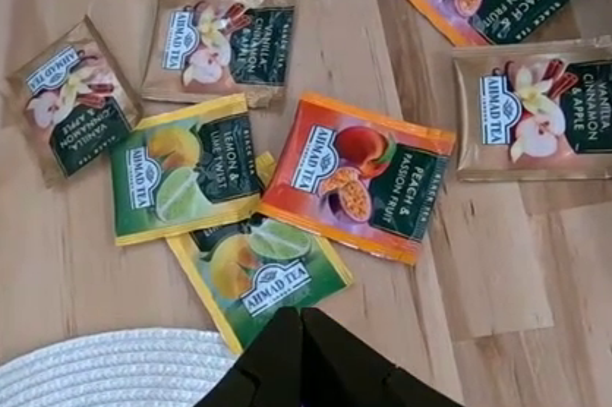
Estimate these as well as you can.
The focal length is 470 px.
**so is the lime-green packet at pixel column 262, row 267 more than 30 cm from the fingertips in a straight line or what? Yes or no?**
no

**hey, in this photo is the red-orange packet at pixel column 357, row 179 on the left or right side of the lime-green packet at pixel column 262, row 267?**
right

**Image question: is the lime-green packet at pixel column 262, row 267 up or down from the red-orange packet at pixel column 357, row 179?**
down

